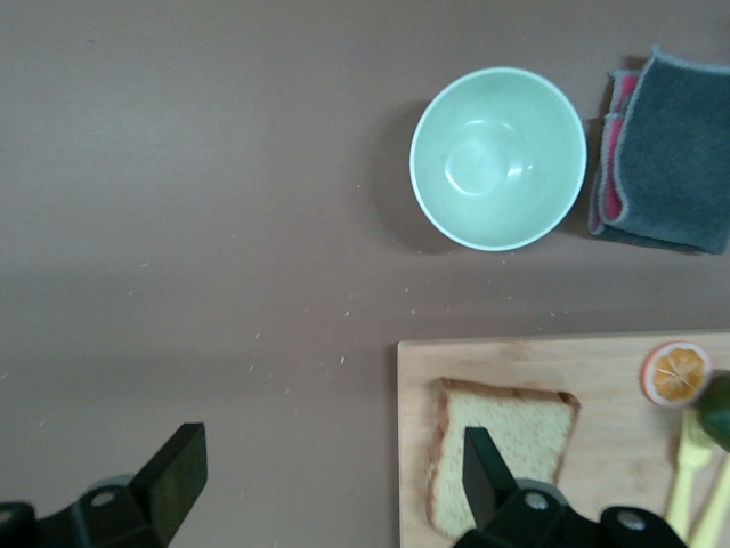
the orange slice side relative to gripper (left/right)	right
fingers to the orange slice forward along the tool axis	194 millimeters
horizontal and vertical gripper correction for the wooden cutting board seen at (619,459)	right by 234 millimeters, down by 126 millimeters
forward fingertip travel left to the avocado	171 millimeters
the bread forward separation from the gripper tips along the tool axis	183 millimeters
